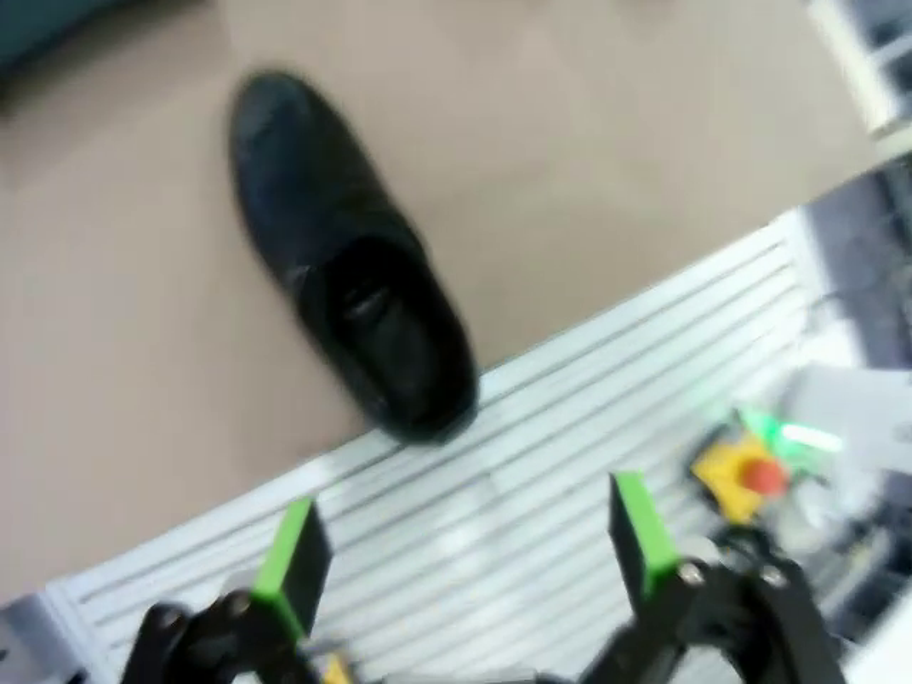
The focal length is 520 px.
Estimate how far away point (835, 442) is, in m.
0.46
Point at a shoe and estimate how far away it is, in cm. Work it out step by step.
Pixel: (328, 228)
Edges: (288, 295), (408, 221)
Size in the image = √((408 - 288)² + (295 - 221)²) = 141 px
Real size ≈ 7.5 cm
Distance from the camera = focal length × real size / size in the image = 520 × 7.5 / 141 = 27.7 cm
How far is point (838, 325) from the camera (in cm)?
58.5
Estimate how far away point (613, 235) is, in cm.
37.9
